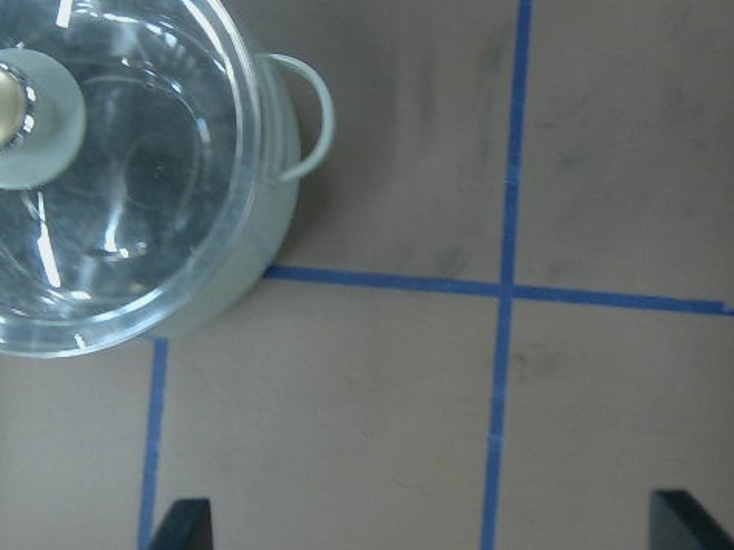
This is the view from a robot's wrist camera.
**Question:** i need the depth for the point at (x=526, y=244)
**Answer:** I'd estimate 0.511 meters.

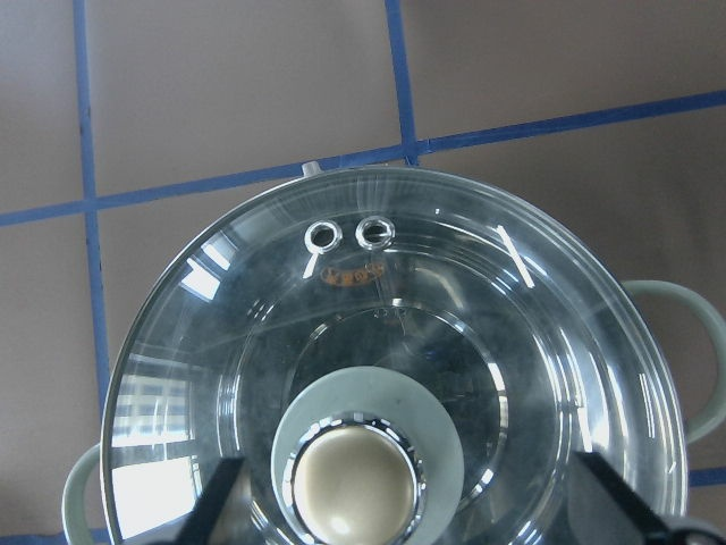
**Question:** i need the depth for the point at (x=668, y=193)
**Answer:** I'd estimate 0.346 meters.

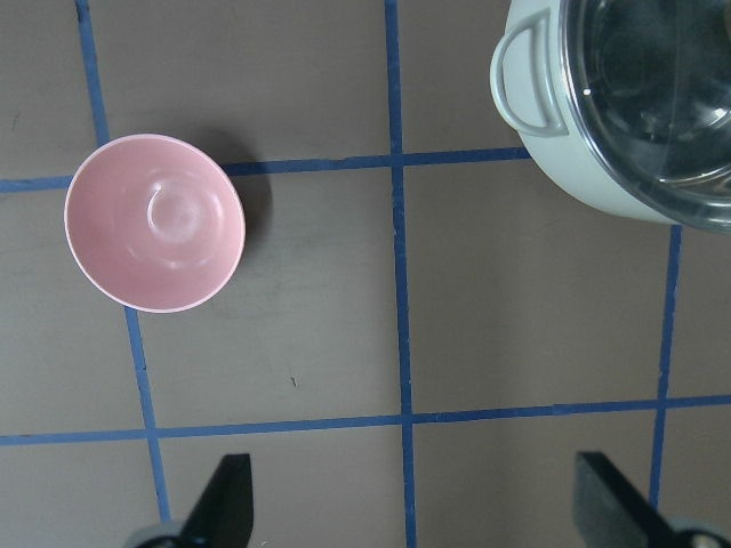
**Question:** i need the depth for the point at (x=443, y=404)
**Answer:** I'd estimate 0.492 meters.

